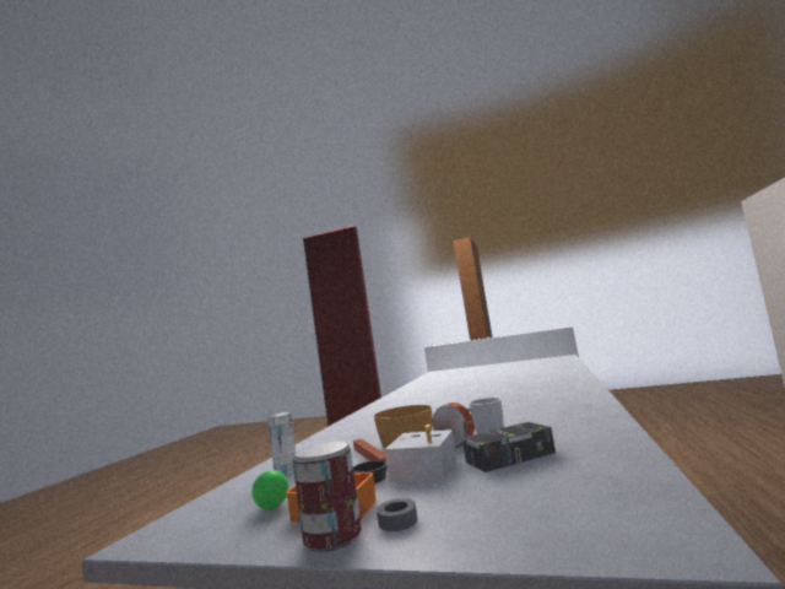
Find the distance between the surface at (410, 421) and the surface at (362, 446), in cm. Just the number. 11.3
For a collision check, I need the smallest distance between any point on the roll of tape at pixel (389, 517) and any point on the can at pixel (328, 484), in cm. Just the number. 2.2
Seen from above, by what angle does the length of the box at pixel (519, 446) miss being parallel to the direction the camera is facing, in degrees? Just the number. 72
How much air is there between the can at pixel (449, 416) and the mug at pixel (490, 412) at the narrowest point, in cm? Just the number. 4.5
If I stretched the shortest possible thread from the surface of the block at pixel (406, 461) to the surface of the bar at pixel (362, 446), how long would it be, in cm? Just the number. 1.9
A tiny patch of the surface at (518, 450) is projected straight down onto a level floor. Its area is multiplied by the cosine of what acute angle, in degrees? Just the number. 90
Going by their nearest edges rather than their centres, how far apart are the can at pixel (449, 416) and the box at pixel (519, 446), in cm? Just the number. 6.5
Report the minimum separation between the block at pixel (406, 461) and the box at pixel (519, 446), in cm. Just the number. 2.0
